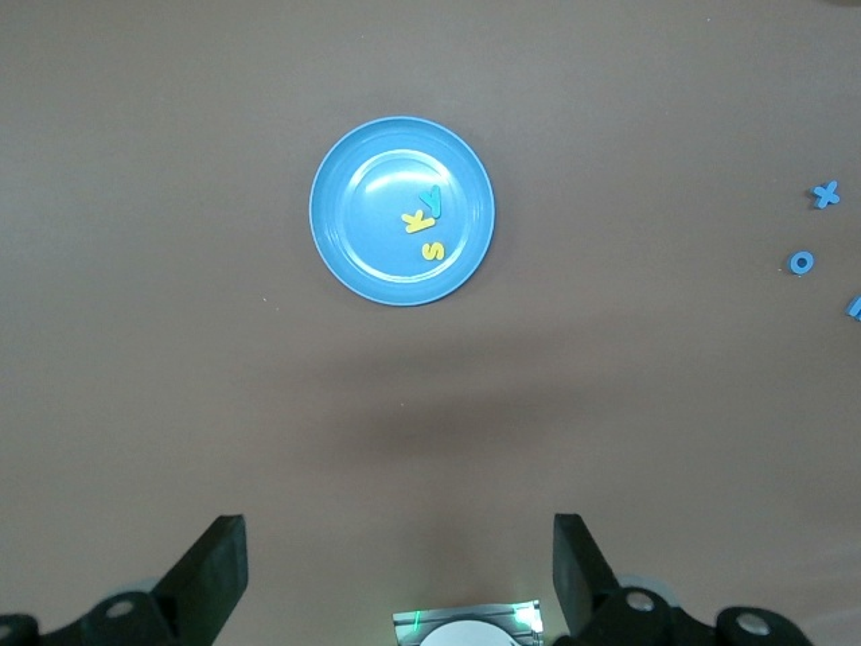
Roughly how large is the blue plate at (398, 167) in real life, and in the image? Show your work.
Real size ≈ 19.6 cm
Edges: (402, 117), (402, 304)
Apparent size = 304 − 117 = 187 px
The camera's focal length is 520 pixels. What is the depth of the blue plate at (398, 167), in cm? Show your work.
Depth = focal length × real size ÷ apparent size = 520 × 19.6 ÷ 187 = 54.5 cm
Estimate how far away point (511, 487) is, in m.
0.643
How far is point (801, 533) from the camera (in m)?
0.648
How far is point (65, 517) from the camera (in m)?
0.666
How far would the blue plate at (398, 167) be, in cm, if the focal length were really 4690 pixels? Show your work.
Depth = focal length × real size ÷ apparent size = 4690 × 19.6 ÷ 187 = 491.6 cm
